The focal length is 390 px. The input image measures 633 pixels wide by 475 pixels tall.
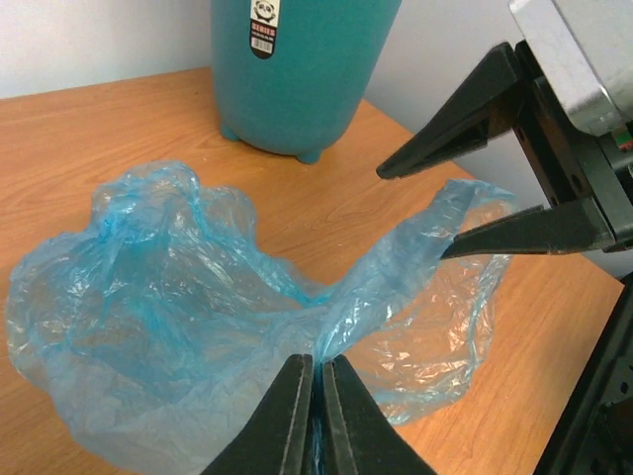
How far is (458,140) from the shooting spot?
0.624 feet

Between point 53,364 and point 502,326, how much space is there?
0.423 m

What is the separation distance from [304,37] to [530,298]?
0.401 m

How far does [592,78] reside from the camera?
0.098 meters

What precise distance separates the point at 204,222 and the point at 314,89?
0.763 ft

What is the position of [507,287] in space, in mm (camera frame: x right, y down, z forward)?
(241, 60, 476)

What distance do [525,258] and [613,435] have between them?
0.754 ft

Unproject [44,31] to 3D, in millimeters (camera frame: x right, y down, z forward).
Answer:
(-350, -269, 497)

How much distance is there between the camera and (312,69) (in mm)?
428

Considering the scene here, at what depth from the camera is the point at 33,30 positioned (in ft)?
1.603

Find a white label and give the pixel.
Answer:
(262, 15)

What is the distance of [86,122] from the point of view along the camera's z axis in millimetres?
500

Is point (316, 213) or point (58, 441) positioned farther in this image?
point (316, 213)

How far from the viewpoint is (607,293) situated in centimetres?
51.3

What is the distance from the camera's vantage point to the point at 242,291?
310mm

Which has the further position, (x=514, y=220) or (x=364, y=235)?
(x=364, y=235)

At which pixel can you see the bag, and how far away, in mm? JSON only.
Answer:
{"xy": [198, 327], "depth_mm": 285}

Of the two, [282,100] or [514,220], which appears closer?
[514,220]

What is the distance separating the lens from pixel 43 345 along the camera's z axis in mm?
252
